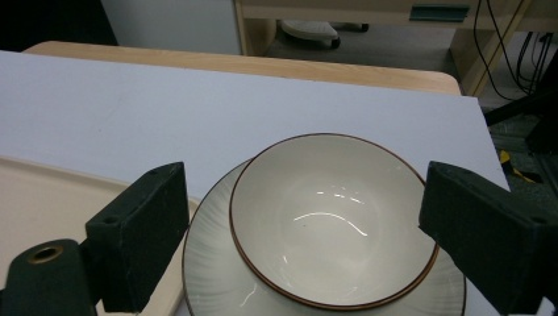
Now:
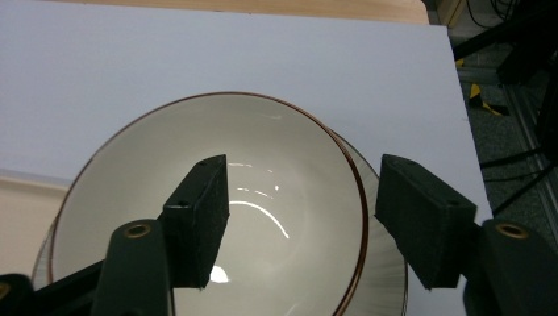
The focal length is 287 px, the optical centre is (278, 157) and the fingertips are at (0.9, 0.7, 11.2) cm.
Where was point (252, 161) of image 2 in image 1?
[344, 185]
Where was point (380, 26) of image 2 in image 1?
[421, 95]
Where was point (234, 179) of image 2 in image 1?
[327, 197]
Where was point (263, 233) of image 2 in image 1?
[347, 238]
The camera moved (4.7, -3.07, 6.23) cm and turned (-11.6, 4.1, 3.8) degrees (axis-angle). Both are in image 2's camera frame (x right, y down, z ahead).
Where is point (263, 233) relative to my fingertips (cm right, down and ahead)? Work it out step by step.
In image 1: (347, 238)
Lens distortion: small
With the camera's turn undone = (347, 238) rotated by (11.6, -4.1, -3.8) degrees = (327, 173)
Parallax in x = 327 − 263 = 64 px
Pixels from centre = 327 − 278 = 49 px
Depth = (focal length × move right − pixels from centre × move ahead) / parallax = (287 × 4.7 − 49 × 6.23) / 64 = (1348.9 − 305.27) / 64 = 1043.63 / 64 = 16.3 cm
Right of the camera = (x − centre x) × depth / focal length = (263 − 278) × 16.3 / 287 = -0.9 cm
Down from the camera = (y − centre y) × depth / focal length = (233 − 157) × 16.3 / 287 = 4.3 cm
From the fingertips = (right, down, depth) − fingertips = (-0.9, 4.3, 16.3) − (0.9, 0.7, 11.2) = (-1.8, 3.6, 5.1) cm
Between the fingers? no
